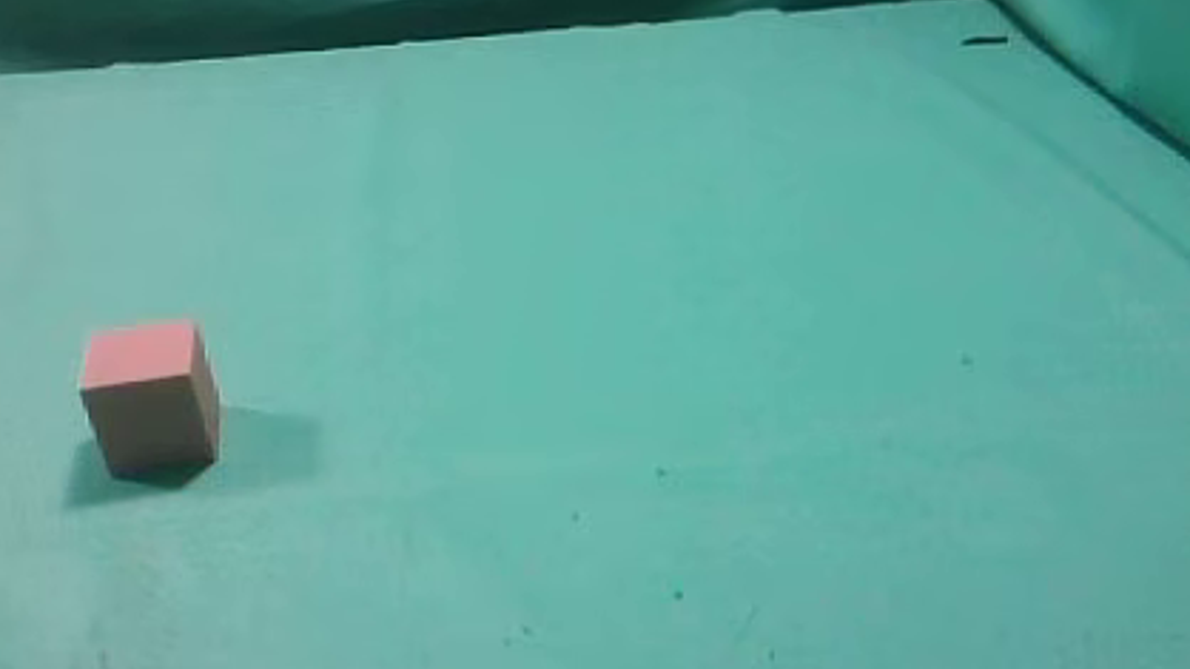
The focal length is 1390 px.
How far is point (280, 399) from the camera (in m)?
0.430
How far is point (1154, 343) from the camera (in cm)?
43.9
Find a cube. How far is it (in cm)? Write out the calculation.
Position in the image: (146, 380)
Endpoints: (137, 325), (162, 468)
Size in pixels = sqrt((162 - 137)**2 + (468 - 325)**2) = 145 px
True size ~ 4.2 cm
Depth = focal length * true size / size in pixels = 1390 * 4.2 / 145 = 40.3 cm
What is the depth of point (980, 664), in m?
0.326
